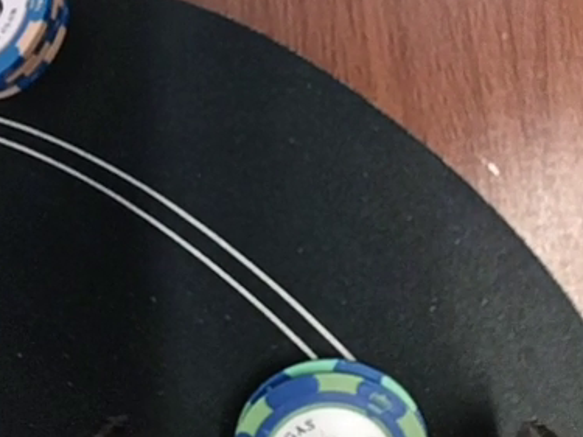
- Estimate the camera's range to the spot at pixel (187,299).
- 114 millimeters.
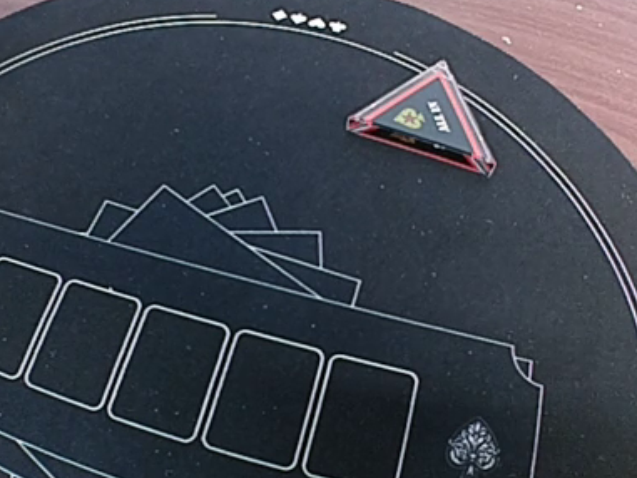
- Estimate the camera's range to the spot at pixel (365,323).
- 211 millimeters.
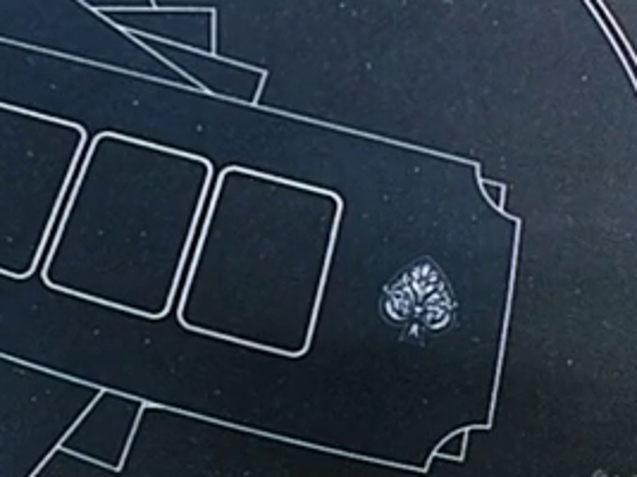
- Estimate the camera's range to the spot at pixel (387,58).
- 235 millimeters.
